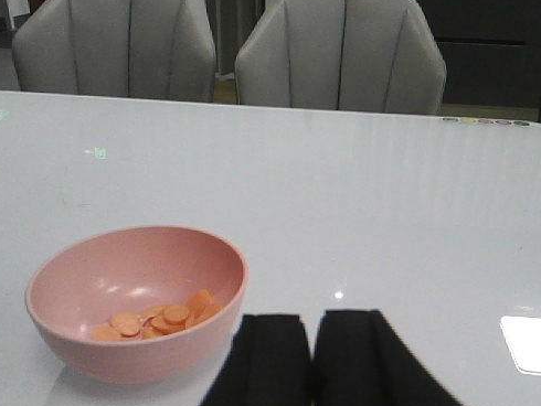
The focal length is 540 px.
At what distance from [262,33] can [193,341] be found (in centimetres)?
105.8

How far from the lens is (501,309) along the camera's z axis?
0.424 meters

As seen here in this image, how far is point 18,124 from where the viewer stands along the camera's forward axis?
80.2 centimetres

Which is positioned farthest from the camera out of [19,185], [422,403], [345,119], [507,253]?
[345,119]

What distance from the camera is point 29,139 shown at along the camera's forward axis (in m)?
0.747

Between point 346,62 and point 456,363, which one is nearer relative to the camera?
point 456,363

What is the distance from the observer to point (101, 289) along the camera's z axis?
0.399 metres

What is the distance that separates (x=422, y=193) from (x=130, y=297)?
35.6 centimetres

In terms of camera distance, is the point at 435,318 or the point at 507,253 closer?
the point at 435,318

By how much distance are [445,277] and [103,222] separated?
0.327 metres

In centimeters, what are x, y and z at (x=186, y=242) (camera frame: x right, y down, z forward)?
(-6.4, 3.0, 41.6)

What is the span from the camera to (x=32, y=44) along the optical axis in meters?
1.321

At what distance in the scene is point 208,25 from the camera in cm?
132.0

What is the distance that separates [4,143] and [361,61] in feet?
2.767

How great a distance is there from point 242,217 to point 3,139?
387 mm

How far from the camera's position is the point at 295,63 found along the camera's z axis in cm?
131.1

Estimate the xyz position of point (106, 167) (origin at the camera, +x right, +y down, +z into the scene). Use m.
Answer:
(-0.196, -0.043, 0.667)

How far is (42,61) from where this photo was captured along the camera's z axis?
133.9 cm

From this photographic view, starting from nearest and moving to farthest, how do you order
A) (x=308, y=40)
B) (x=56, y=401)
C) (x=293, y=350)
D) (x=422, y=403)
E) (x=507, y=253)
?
(x=422, y=403)
(x=293, y=350)
(x=56, y=401)
(x=507, y=253)
(x=308, y=40)

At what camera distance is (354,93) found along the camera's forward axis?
132.2 centimetres

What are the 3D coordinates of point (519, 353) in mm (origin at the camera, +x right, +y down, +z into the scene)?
(176, 107, 378)

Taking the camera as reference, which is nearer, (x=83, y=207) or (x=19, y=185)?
(x=83, y=207)

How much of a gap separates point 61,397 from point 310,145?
49.5 centimetres
